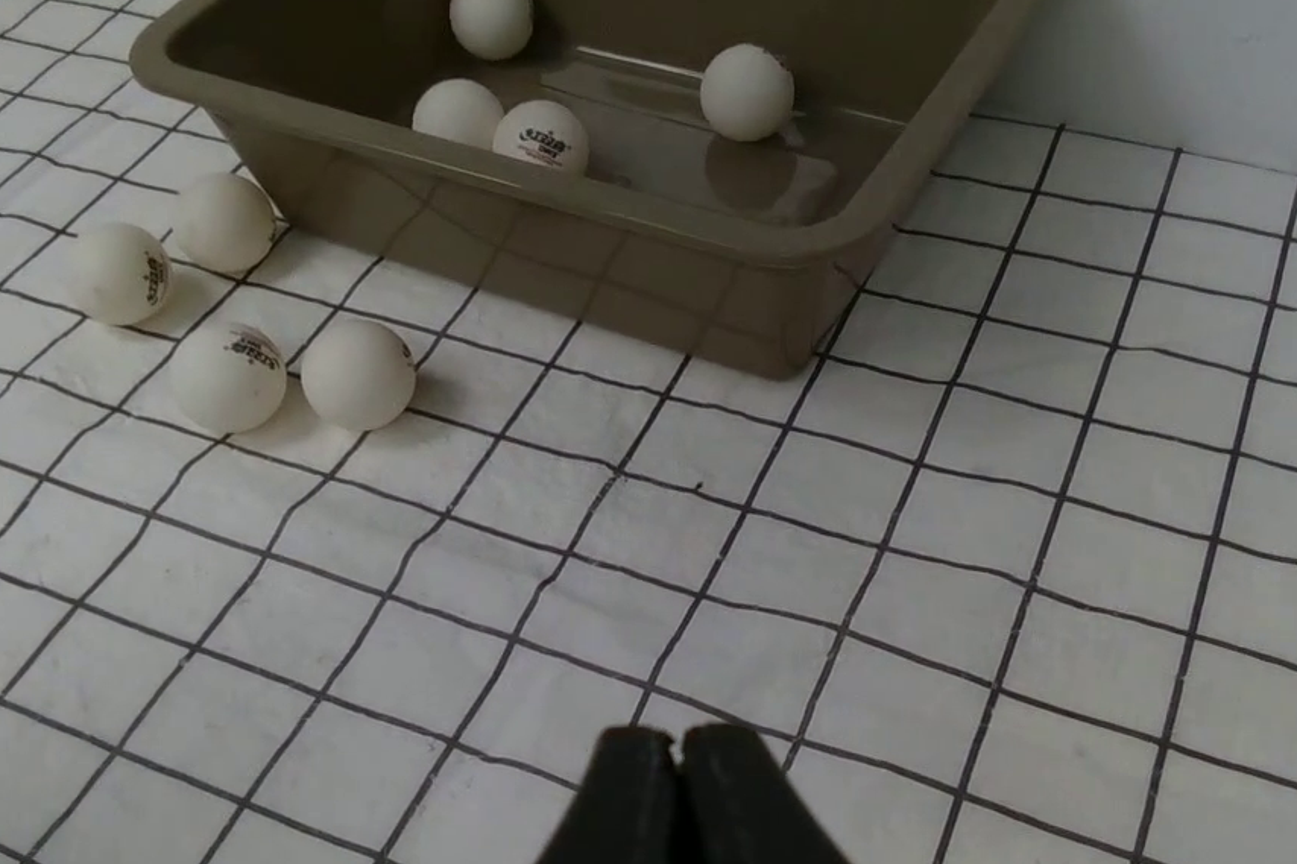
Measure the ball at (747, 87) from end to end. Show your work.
True size: about 4.1 cm
Edge pixels: (747, 44), (747, 141)
Size in pixels = 141 - 44 = 97 px
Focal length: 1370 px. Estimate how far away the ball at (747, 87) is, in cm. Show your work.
Distance from the camera = focal length * true size / size in pixels = 1370 * 4.1 / 97 = 57.9 cm
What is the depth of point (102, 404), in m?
0.541
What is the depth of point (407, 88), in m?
0.658
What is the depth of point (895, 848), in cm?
38.6
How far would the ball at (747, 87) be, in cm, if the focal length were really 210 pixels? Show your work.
Distance from the camera = focal length * true size / size in pixels = 210 * 4.1 / 97 = 8.9 cm
